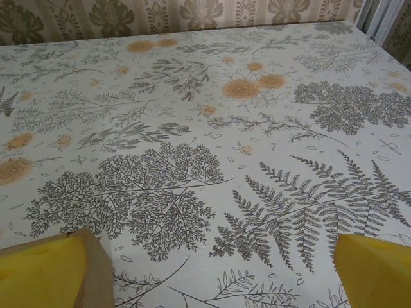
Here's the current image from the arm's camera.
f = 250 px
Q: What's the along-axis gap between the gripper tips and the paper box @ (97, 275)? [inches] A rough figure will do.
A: The paper box @ (97, 275) is 1 inch ahead.
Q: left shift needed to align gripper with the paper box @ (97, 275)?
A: yes
